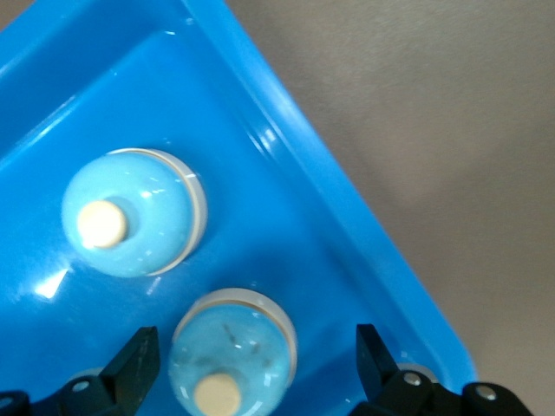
**How far to the left or right of where the gripper is pointing is the light-blue bell? Report lengths in centimeters. Positive means right.**
-0.9

